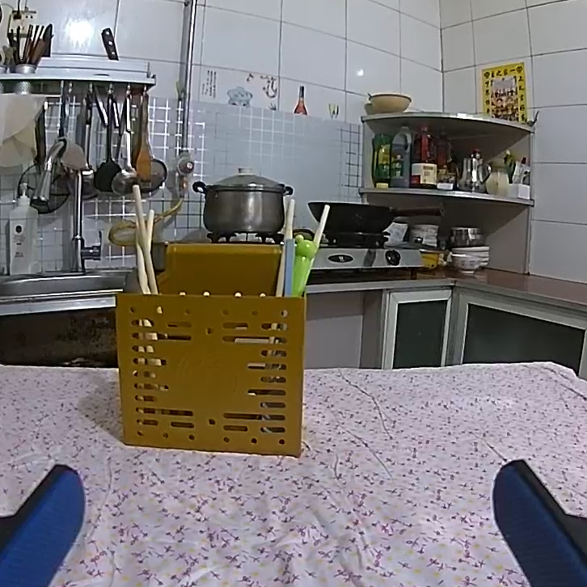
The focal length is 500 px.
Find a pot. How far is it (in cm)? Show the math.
Location: (246, 202)
Endpoints: (204, 203), (283, 202)
Span in the image = √((283 − 204)² + (203 − 202)²) = 79 px
Real span ≈ 22.8 cm
Depth = focal length × real span / span in the image = 500 × 22.8 / 79 = 144.3 cm
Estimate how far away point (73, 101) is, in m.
1.351
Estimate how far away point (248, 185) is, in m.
1.360
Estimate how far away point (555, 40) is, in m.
1.629
